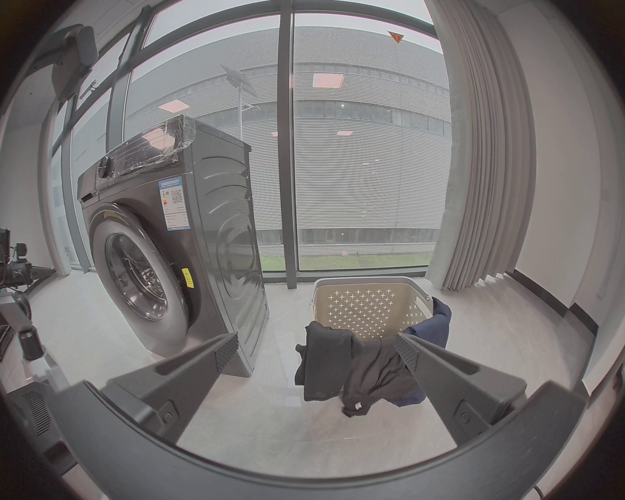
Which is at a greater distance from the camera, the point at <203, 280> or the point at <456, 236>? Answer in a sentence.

The point at <456, 236> is more distant.

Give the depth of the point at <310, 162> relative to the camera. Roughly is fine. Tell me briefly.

About 38 inches from the camera.

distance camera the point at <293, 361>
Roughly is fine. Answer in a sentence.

It's about 25 inches away.

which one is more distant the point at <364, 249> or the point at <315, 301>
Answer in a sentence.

I'd go with the point at <364, 249>.

